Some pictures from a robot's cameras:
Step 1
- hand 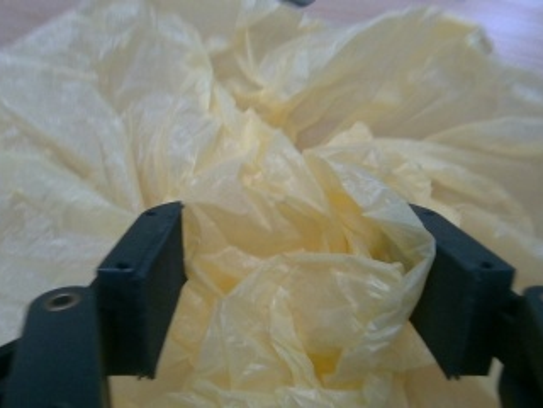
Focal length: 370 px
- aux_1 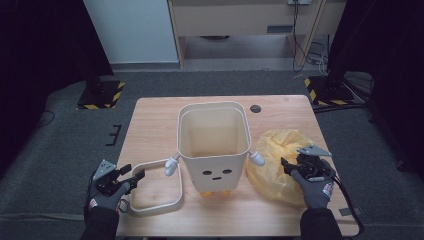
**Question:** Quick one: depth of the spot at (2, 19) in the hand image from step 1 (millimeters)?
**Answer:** 291mm

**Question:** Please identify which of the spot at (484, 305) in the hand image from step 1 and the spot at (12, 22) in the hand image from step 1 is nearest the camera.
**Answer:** the spot at (484, 305) in the hand image from step 1

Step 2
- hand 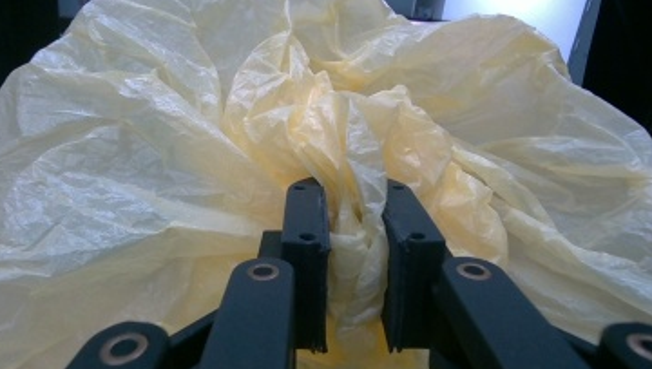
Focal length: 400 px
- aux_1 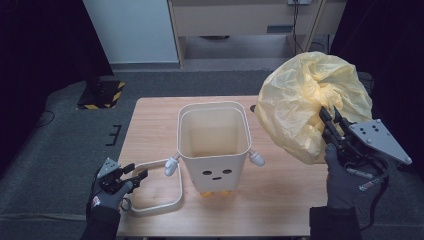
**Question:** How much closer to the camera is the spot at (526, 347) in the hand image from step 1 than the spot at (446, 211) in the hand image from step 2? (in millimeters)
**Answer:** 85mm

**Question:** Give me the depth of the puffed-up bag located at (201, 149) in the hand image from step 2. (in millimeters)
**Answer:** 160mm

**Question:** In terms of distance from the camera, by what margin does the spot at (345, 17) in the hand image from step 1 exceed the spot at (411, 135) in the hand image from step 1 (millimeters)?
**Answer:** 140mm

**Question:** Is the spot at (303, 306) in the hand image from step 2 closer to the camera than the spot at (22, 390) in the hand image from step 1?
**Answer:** no

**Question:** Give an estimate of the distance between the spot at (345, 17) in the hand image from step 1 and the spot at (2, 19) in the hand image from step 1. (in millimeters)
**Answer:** 286mm

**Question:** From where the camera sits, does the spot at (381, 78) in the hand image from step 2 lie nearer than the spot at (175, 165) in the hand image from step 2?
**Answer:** no

